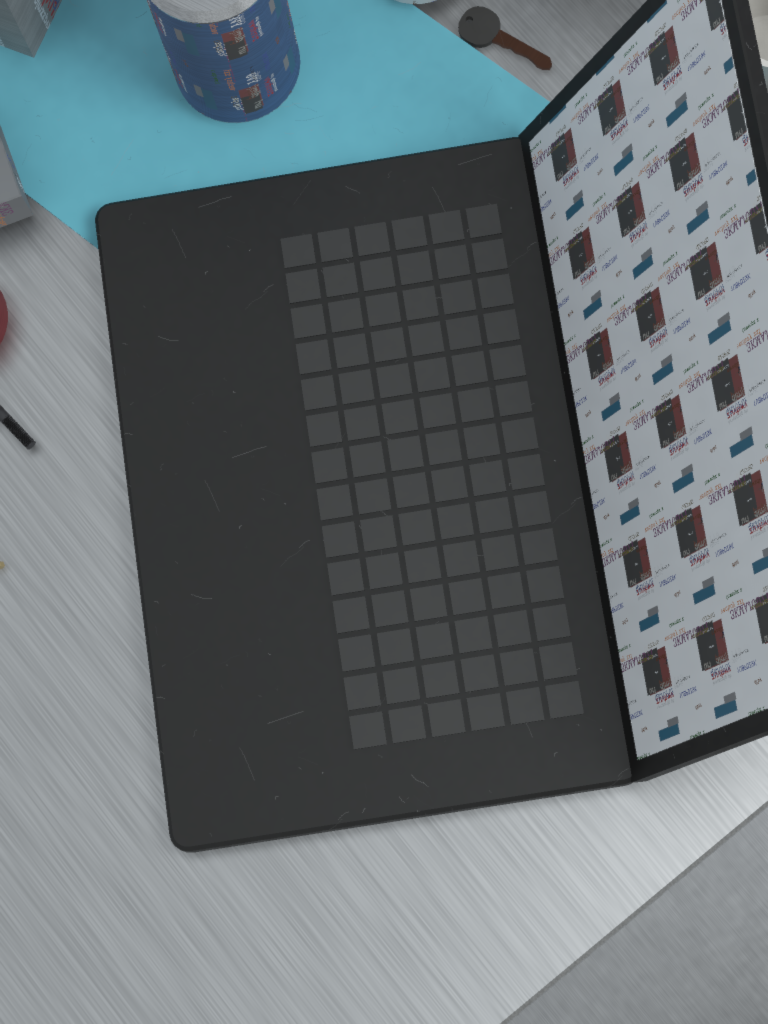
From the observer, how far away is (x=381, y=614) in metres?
1.065

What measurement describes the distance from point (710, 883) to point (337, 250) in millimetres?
763

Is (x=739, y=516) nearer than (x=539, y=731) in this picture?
Yes

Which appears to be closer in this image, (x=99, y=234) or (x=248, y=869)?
(x=248, y=869)

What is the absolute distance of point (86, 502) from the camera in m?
1.104

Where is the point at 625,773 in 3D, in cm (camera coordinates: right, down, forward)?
(11.4, 12.4, 103.9)

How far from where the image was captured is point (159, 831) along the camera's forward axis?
1061mm

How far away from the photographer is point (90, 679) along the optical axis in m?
1.082

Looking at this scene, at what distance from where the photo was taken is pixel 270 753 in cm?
105.3

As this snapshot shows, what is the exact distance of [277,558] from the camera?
107.6 centimetres

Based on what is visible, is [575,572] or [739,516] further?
[575,572]

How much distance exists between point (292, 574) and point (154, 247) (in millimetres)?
186

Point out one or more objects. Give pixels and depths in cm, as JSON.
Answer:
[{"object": "key", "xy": [492, 33], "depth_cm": 114.7}]

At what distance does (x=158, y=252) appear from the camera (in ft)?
3.670

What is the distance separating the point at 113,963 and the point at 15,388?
0.294 meters

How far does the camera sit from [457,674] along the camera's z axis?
3.465 feet

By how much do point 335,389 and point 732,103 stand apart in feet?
0.857

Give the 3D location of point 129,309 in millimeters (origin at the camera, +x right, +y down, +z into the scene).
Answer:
(-129, -102, 1112)
